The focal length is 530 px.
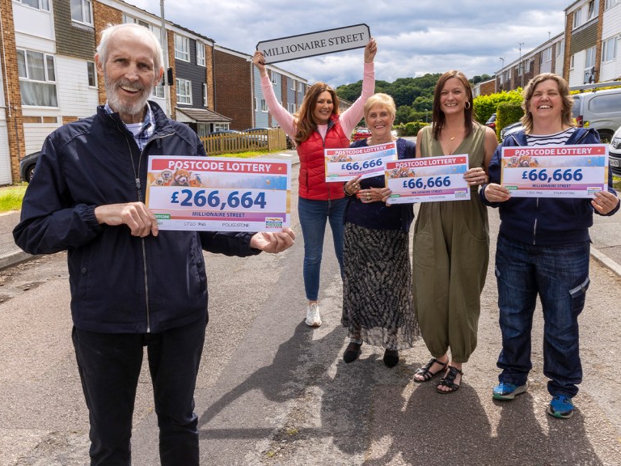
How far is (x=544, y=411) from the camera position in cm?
345

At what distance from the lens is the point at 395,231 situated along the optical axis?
411 cm

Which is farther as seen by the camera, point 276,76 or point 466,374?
point 276,76

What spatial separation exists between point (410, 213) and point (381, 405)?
1.47 meters

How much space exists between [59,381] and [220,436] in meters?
1.58

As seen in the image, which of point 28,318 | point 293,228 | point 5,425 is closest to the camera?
point 5,425

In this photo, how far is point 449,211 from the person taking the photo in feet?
12.1

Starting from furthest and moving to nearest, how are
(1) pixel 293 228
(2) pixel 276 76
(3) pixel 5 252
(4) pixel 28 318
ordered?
(2) pixel 276 76 → (1) pixel 293 228 → (3) pixel 5 252 → (4) pixel 28 318

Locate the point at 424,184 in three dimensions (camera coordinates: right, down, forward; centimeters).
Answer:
(76, -33, 357)

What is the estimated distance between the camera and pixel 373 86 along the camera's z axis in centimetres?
473

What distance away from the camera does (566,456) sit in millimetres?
2944

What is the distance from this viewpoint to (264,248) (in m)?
2.35

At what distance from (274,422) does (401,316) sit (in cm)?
134

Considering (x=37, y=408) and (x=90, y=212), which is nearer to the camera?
(x=90, y=212)

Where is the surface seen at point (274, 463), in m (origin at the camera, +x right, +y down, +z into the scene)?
(-0.20, 1.27, 2.95)

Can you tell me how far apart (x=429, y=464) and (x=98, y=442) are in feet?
5.66

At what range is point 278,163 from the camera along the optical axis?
2.39 meters

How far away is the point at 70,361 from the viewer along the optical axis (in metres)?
4.44

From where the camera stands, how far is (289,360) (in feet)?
14.4

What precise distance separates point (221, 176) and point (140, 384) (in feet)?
7.61

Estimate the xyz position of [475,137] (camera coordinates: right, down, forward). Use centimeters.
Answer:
(113, -66, 366)

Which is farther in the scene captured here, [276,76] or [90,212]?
[276,76]

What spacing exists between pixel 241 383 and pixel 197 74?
1635 inches
